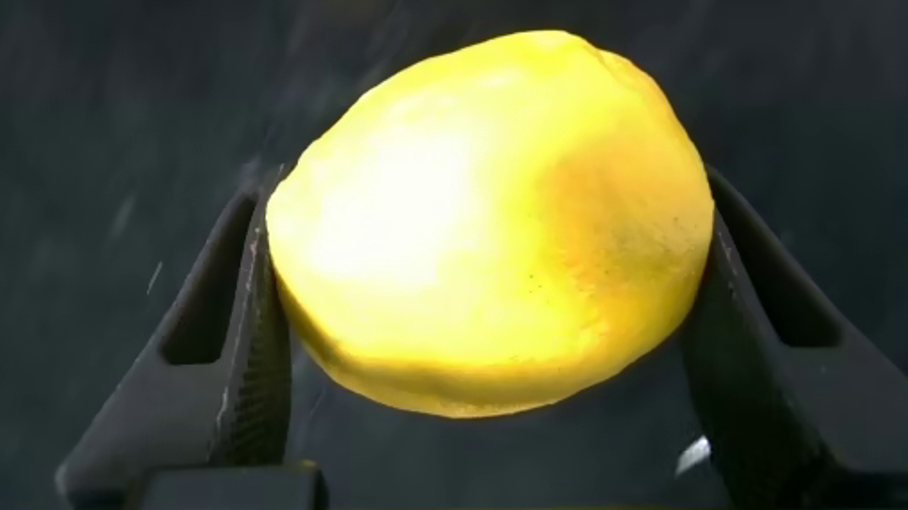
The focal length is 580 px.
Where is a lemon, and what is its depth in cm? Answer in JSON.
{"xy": [490, 214], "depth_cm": 7.9}
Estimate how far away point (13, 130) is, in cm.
16.1
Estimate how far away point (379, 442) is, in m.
0.184
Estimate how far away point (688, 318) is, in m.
0.098
